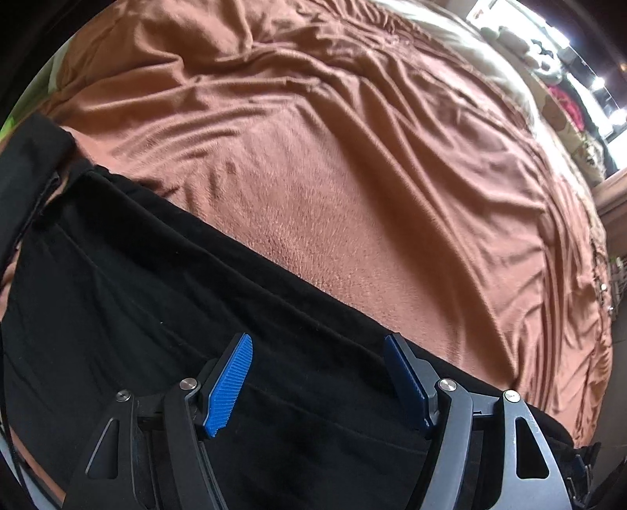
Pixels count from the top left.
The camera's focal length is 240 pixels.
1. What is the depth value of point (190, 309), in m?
0.121
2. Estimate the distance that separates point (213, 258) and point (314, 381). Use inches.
3.5
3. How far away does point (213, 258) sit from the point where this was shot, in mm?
130
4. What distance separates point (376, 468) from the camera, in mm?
112
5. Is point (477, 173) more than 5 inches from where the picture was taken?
Yes.
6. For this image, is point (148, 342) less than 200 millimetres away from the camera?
Yes.
